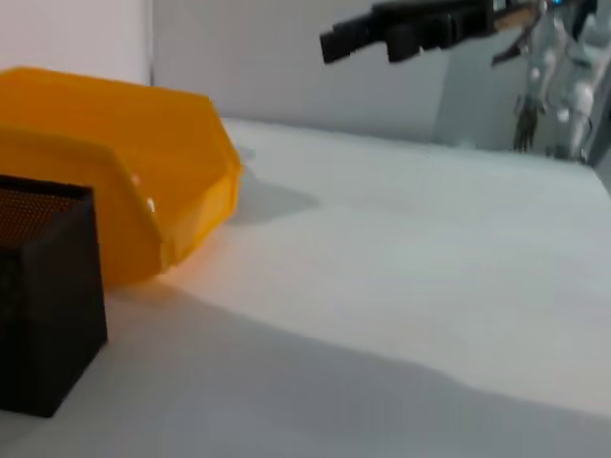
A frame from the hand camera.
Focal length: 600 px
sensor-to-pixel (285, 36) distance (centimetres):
78
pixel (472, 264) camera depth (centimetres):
52
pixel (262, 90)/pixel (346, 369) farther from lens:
pixel (262, 90)
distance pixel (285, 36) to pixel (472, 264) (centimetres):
42
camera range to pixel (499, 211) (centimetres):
63
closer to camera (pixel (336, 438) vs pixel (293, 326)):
pixel (336, 438)
